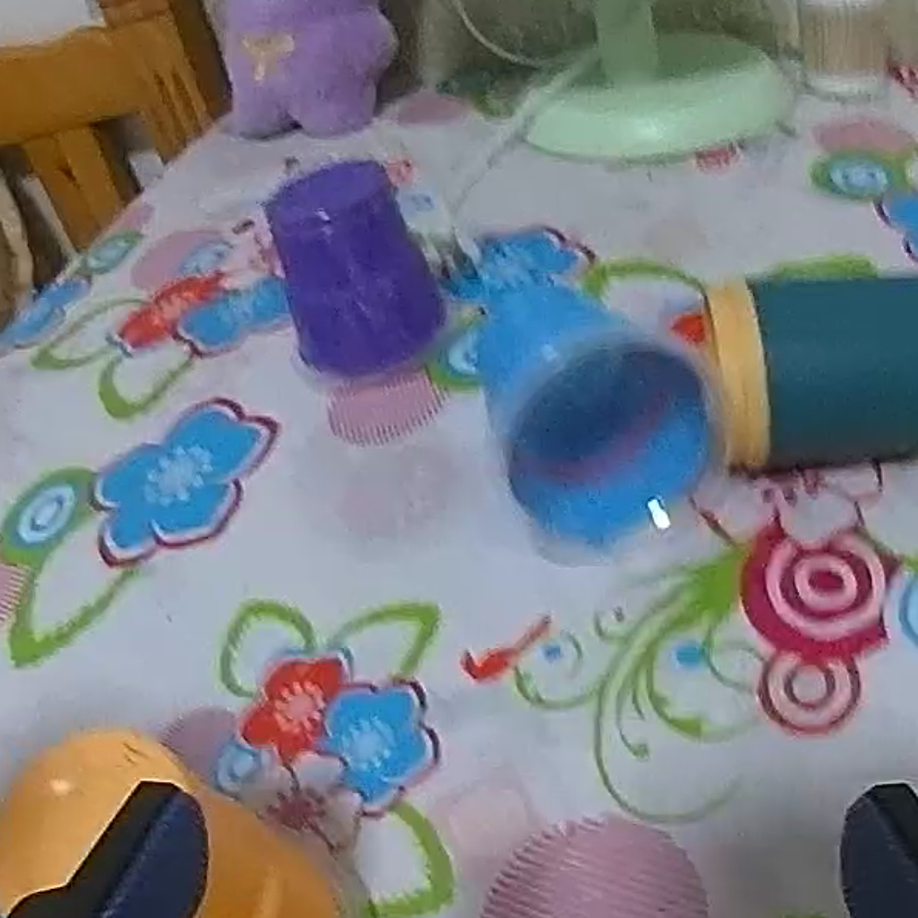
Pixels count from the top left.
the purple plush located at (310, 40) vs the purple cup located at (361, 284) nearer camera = purple cup
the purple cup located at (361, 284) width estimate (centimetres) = 5.7
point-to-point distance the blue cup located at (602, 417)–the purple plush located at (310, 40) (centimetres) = 40.8
